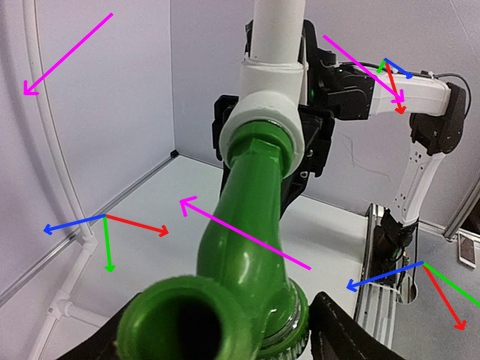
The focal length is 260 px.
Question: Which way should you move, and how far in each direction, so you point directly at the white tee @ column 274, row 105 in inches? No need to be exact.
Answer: right 1 / up 3

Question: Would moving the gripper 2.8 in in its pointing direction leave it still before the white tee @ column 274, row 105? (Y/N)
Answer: N

